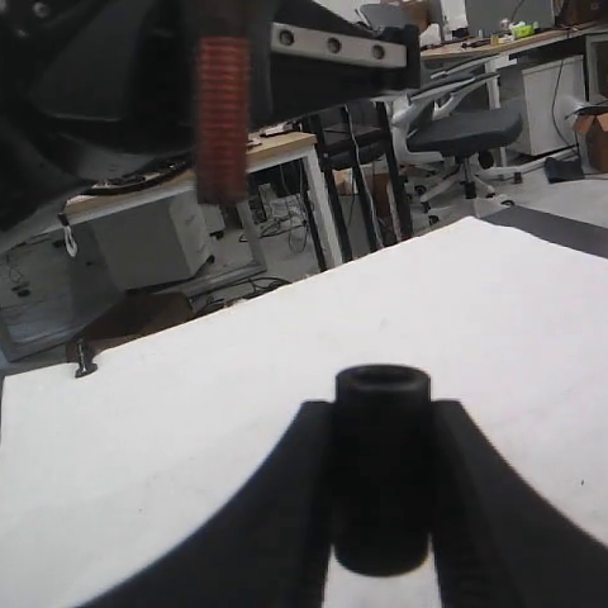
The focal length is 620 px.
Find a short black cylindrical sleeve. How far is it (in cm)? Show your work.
Position in the image: (381, 470)
Endpoints: (383, 364), (383, 576)
Apparent size = 576 - 364 = 212 px
True size ~ 3.5 cm
Depth = focal length * true size / apparent size = 620 * 3.5 / 212 = 10.2 cm
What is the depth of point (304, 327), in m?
0.65
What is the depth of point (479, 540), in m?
0.07
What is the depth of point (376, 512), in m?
0.10
